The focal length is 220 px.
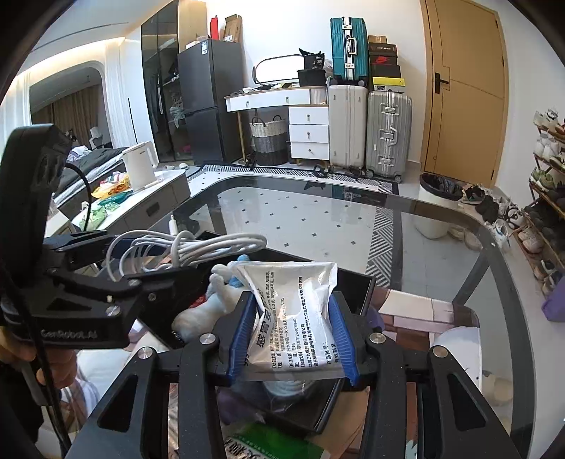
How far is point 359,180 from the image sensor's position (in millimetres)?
1596

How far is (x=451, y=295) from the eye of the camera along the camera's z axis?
226 millimetres

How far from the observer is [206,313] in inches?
6.05

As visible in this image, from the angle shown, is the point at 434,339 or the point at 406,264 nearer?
the point at 434,339

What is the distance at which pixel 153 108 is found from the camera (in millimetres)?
1960

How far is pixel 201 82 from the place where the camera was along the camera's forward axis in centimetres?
155.2

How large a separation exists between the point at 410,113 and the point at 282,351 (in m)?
1.724

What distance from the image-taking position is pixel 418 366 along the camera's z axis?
6.3cm

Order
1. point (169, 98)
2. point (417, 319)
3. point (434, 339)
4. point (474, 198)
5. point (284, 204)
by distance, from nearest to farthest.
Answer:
1. point (434, 339)
2. point (417, 319)
3. point (284, 204)
4. point (474, 198)
5. point (169, 98)

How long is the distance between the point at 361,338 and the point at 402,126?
1.698 m

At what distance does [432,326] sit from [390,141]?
1.589 metres

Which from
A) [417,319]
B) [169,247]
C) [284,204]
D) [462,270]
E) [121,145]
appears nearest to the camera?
[169,247]

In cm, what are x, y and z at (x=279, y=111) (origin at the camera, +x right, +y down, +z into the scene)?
(-13.8, -139.6, 195.6)

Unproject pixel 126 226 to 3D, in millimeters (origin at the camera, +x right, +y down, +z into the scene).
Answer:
(-688, -77, 701)

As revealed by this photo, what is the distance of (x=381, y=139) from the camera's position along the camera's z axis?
1416mm

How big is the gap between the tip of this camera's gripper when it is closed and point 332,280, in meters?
0.028

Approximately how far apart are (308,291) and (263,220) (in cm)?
29.9

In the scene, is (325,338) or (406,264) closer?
(325,338)

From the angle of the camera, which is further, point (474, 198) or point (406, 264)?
point (474, 198)

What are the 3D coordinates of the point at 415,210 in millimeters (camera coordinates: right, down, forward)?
(263, -73, 411)

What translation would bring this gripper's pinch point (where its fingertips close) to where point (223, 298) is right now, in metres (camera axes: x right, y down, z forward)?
(-0.053, 0.004, 0.025)

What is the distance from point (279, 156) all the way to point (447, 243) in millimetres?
1855

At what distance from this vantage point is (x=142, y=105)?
1933 millimetres

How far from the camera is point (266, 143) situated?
5.979 feet

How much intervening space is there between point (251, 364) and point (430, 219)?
1.457 ft

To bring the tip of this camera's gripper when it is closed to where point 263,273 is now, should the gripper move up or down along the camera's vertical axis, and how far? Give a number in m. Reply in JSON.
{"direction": "up", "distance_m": 0.019}

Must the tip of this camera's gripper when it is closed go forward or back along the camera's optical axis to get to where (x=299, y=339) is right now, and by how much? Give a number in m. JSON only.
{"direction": "back", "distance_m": 0.022}
